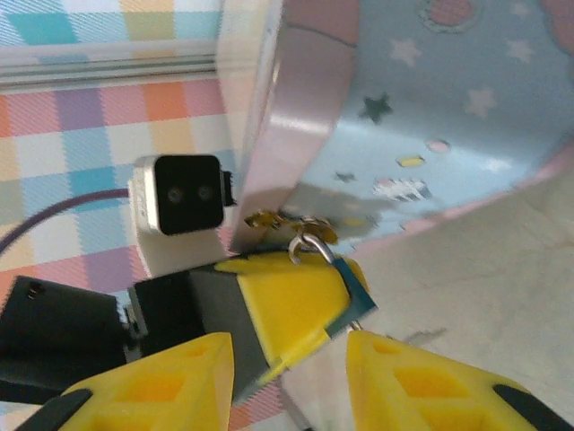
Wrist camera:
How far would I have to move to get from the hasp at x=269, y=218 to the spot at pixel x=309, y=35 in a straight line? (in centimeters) 7.5 cm
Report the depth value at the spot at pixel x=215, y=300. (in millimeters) 148 mm
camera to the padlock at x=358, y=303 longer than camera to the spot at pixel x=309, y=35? Yes
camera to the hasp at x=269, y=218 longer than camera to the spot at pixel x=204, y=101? No
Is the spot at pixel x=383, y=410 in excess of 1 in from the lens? Yes
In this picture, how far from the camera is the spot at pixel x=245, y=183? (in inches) 4.5 in
